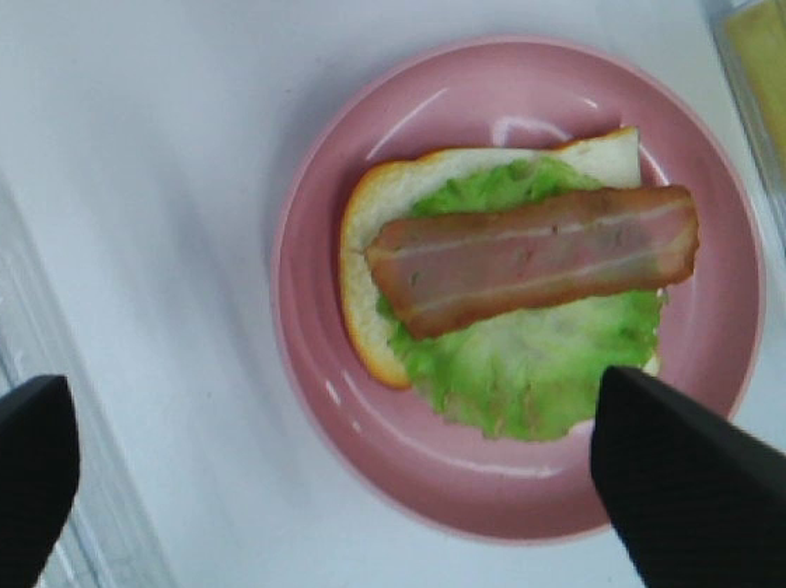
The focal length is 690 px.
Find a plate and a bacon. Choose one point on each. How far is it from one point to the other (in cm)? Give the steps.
Plate: at (516, 93), depth ≈ 30.1 cm
Bacon: at (451, 272), depth ≈ 27.1 cm
Offset across the image ≈ 8.3 cm
Depth offset = 30.1 - 27.1 = 3.0 cm
Total distance = sqrt(offset across the image^2 + depth offset^2) = sqrt(8.3^2 + 3.0^2) = 8.8 cm
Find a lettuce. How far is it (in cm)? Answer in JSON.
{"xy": [516, 374], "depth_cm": 28.0}
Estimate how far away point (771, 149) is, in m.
0.33
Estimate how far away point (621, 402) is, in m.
0.11
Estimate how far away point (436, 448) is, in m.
0.30
